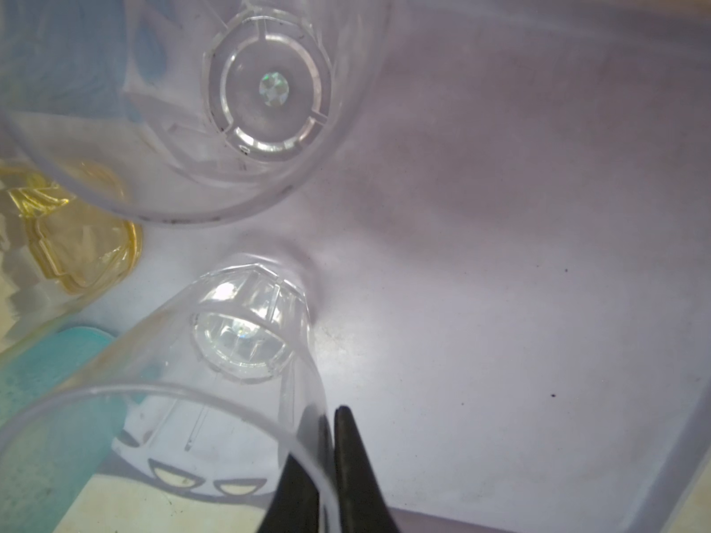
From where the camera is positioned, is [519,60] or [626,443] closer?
[519,60]

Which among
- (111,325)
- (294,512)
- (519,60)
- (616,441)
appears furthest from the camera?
(616,441)

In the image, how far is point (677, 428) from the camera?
18.7 centimetres

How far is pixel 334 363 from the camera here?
17.0 centimetres

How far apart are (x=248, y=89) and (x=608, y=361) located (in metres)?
0.224

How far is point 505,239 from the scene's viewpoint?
15.4 centimetres

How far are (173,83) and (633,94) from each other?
0.204 meters

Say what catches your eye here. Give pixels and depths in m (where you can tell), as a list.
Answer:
- clear glass (235, 341)
- tray (512, 276): 0.160 m

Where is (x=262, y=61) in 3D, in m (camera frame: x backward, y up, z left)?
(-0.127, 0.086, 0.042)

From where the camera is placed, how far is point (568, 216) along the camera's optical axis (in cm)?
15.2

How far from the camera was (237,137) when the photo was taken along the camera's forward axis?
0.135m

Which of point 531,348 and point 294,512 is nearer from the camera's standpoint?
point 294,512

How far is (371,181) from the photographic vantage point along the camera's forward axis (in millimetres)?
144

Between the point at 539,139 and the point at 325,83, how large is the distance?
10.0 cm

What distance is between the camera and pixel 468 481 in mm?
195

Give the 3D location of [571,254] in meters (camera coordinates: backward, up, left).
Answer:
(-0.158, 0.006, -0.104)

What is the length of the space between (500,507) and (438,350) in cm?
11.1

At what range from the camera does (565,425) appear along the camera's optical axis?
185 millimetres
